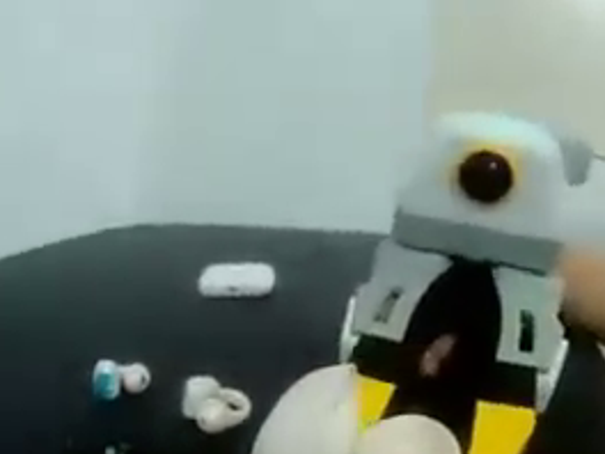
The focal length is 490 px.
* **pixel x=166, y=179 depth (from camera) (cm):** 80.9
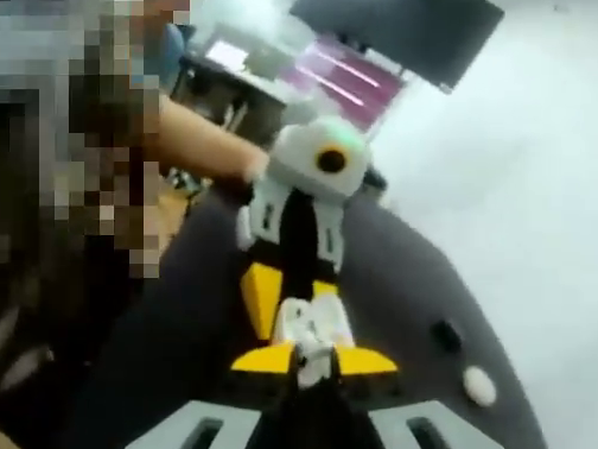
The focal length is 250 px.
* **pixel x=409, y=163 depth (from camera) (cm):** 125.6
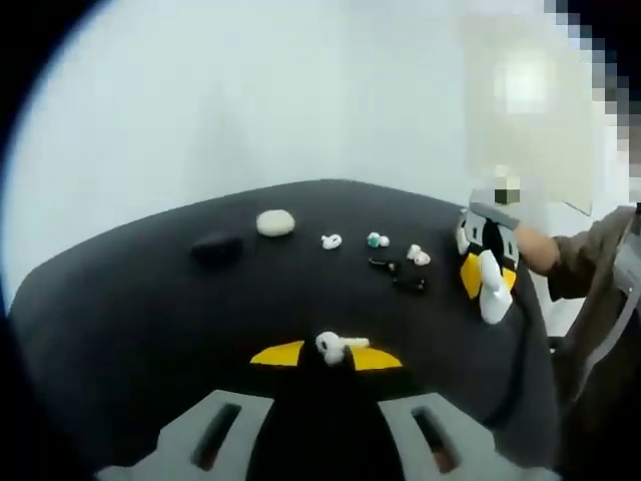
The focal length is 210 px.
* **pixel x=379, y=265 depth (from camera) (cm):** 22.0
